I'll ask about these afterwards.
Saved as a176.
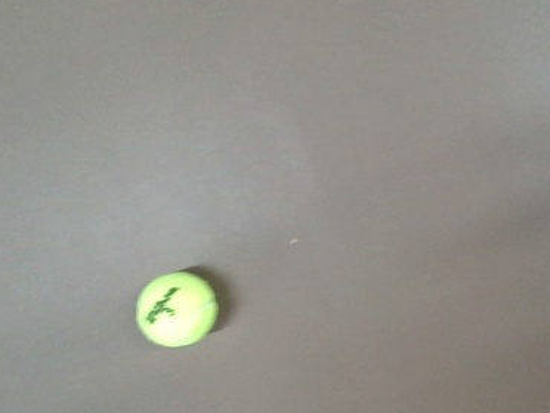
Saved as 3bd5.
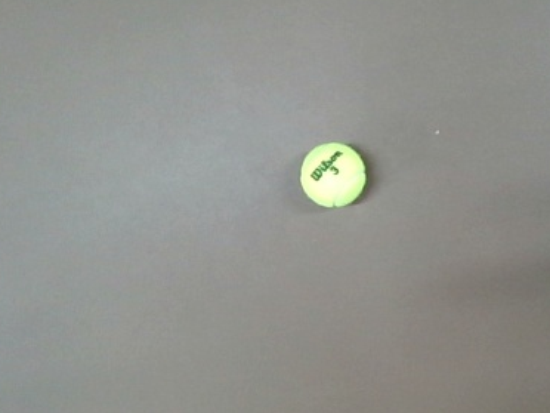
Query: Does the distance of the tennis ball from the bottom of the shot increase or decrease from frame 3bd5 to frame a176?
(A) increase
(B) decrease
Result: B
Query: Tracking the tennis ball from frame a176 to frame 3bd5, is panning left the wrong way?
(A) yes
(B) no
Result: A
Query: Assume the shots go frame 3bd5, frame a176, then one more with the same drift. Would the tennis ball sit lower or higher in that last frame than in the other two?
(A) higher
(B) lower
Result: B
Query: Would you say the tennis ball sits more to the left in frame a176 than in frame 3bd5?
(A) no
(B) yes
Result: B
